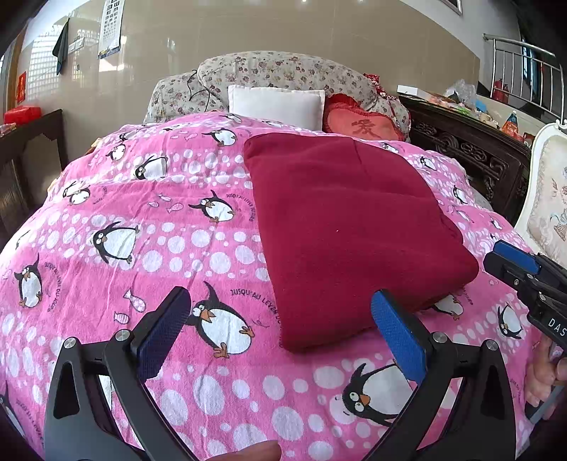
Given the red heart cushion at (361, 124) and the pink penguin bedspread at (142, 227), return the one closer to the camera. Reply in plain English.

It's the pink penguin bedspread.

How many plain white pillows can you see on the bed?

Just one.

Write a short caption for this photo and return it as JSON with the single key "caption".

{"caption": "A dark red garment lying on a pink bedspread printed with penguins"}

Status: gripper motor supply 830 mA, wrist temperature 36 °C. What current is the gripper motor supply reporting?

The gripper motor supply is reporting 830 mA.

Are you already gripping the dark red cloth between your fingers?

No, the dark red cloth is lying on the bed beyond your fingers.

